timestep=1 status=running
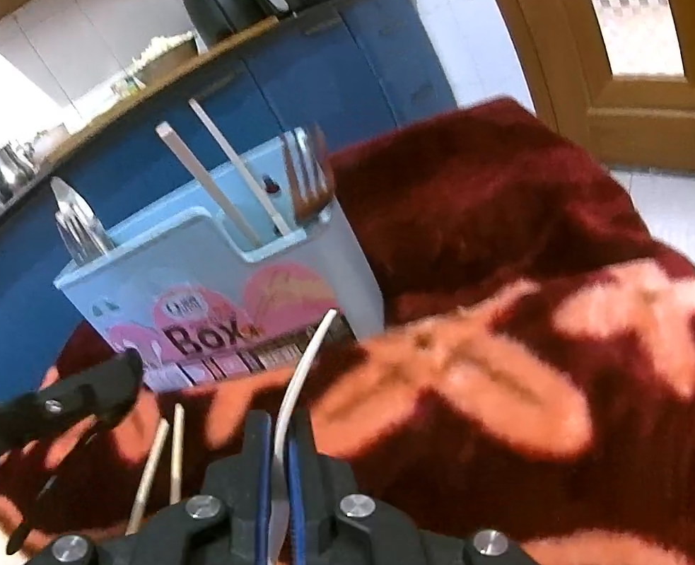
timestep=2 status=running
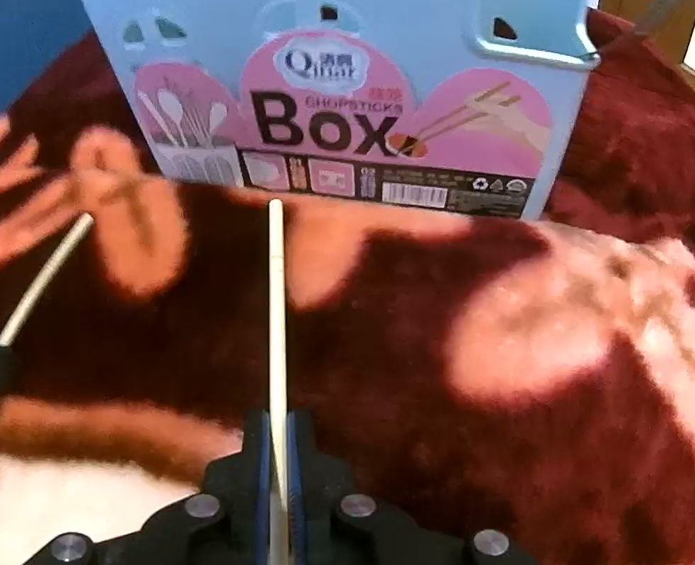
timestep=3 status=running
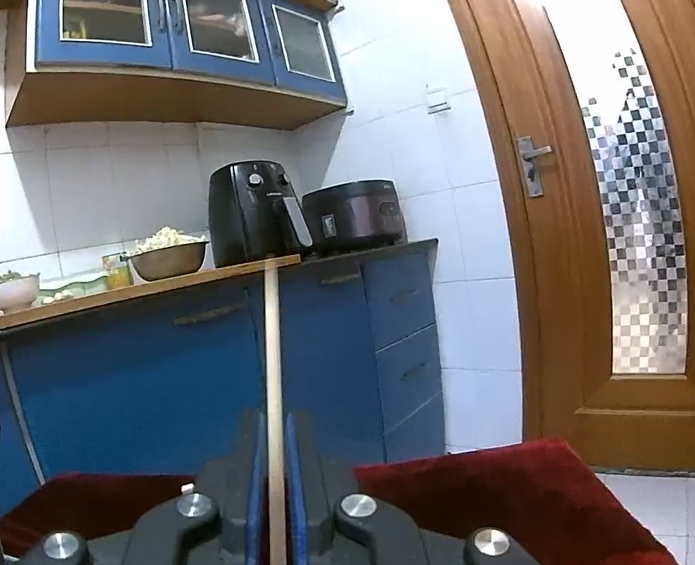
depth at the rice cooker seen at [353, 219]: 1.289m
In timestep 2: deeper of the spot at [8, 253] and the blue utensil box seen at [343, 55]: The spot at [8, 253]
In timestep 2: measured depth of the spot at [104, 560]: 0.055m
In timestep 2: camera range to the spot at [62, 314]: 0.148m
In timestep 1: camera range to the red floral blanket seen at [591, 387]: 0.158m
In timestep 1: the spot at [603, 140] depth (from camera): 1.194m
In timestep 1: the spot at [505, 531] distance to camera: 0.129m
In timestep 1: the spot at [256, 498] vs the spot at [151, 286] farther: The spot at [151, 286]
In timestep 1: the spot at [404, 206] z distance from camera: 0.341m
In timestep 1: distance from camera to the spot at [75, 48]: 0.963m
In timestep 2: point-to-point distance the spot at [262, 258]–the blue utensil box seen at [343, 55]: 0.079m
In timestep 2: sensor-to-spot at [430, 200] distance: 0.173m
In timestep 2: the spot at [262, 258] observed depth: 0.159m
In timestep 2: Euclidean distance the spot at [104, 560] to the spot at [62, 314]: 0.124m
